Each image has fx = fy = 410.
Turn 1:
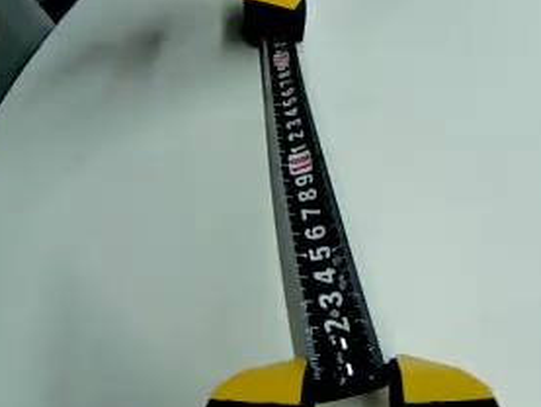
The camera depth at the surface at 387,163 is 8 inches.
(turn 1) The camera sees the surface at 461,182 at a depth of 7 inches.
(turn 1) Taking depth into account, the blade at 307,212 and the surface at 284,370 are 3 inches apart.
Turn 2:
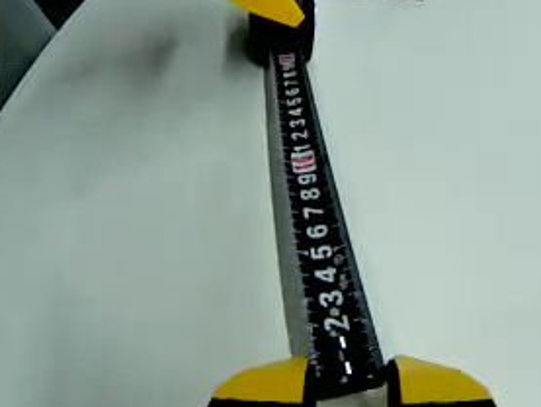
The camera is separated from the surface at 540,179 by 7 inches.
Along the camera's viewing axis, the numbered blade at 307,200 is 7 inches out.
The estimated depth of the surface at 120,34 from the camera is 14 inches.
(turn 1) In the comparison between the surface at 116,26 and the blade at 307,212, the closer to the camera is the blade at 307,212.
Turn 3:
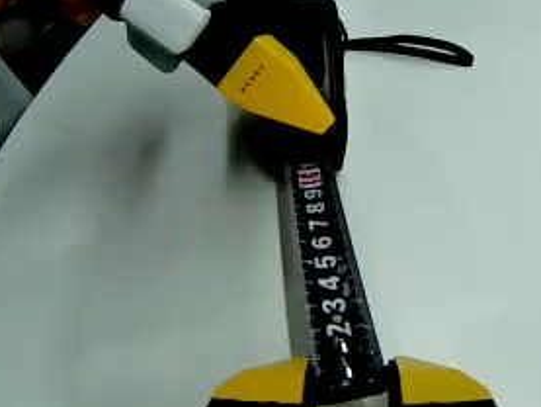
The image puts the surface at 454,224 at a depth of 7 inches.
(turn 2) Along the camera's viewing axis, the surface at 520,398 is 5 inches out.
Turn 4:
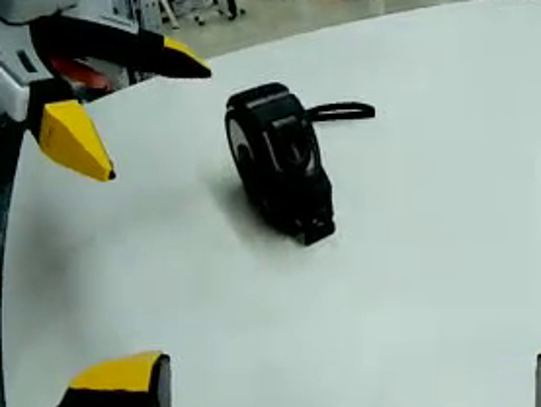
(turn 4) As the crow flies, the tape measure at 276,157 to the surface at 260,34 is 132 inches.
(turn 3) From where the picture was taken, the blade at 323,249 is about 6 inches away.
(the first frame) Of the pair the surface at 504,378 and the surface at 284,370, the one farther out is the surface at 504,378.
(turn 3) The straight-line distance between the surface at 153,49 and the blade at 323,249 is 5 inches.
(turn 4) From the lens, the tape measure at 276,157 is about 10 inches away.
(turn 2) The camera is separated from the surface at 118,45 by 13 inches.
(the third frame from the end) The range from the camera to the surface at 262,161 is 8 inches.
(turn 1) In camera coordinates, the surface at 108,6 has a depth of 16 inches.
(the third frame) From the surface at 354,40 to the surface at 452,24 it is 4 inches.
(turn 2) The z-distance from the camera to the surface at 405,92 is 9 inches.
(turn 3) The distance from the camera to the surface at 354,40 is 12 inches.
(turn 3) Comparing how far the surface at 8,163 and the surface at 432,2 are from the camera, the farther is the surface at 432,2.
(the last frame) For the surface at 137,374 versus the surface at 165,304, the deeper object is the surface at 165,304.
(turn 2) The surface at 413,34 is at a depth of 11 inches.
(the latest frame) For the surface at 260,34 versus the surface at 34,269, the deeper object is the surface at 260,34.
